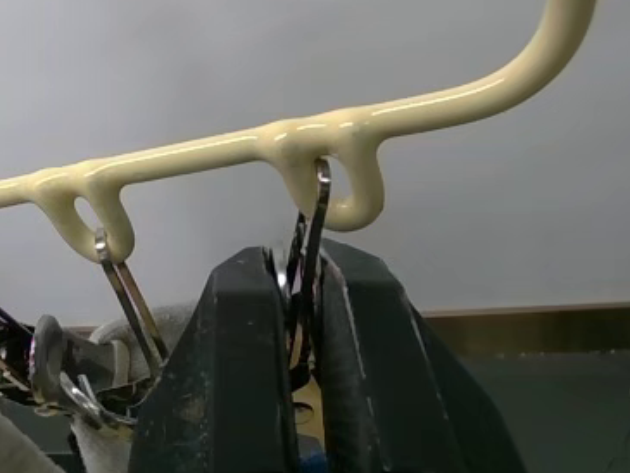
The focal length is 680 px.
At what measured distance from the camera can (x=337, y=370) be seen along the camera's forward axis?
0.080 metres

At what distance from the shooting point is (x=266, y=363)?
7.2 centimetres

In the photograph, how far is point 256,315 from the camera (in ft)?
0.259

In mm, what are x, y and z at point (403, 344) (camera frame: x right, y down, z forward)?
(9, 12, 75)

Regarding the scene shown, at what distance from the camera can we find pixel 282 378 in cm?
7.1

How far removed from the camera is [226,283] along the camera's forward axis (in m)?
0.085

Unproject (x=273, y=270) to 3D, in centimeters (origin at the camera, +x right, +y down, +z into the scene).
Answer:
(-0.6, 0.5, 9.4)

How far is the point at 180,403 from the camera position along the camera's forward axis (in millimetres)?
69

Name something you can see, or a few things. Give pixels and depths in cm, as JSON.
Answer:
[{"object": "metal clip", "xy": [313, 223], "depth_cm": 10.5}]

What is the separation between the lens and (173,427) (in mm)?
66

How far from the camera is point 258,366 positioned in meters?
0.072
